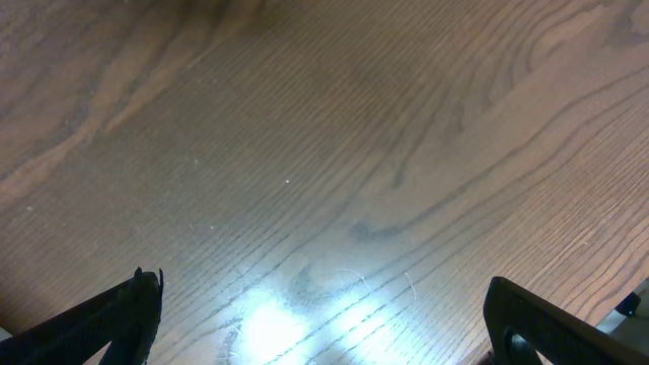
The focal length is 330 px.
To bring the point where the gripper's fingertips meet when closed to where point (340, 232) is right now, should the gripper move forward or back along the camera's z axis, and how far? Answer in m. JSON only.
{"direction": "forward", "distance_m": 0.189}

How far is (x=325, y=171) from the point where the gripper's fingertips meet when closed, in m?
0.185

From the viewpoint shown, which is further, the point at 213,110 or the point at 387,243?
the point at 387,243

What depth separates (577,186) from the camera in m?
0.324

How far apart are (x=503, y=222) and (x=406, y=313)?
0.418 feet

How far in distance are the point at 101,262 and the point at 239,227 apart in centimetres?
10.7

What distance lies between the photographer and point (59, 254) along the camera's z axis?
244 mm

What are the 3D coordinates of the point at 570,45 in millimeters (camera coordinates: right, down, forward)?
(231, -126, 303)

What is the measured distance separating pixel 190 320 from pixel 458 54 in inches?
12.59

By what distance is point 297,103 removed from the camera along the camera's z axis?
0.263 metres

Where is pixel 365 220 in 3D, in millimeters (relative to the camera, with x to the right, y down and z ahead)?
(38, 35, 287)

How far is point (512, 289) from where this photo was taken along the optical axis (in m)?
0.085

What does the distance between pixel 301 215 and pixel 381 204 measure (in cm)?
7.1

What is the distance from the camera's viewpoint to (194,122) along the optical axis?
9.87 inches

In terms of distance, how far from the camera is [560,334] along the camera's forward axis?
0.221ft

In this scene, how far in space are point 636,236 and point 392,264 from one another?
27.5cm

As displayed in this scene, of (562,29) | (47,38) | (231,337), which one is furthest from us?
(562,29)

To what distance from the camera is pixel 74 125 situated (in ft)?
0.773

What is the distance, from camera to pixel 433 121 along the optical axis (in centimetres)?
28.7

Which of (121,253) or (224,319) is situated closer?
(121,253)

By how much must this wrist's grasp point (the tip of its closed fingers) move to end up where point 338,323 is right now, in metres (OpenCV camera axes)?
(0.015, 0.094, 0.200)

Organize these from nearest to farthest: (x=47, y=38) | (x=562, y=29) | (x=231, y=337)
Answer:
(x=47, y=38) → (x=231, y=337) → (x=562, y=29)

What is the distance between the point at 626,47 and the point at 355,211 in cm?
30.8

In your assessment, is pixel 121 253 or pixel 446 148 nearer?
pixel 121 253

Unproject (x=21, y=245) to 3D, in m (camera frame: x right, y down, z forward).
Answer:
(-0.219, 0.048, 0.239)

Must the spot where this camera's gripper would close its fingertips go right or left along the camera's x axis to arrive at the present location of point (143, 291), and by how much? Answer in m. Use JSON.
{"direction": "left", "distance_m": 0.046}

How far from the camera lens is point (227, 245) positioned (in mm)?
267
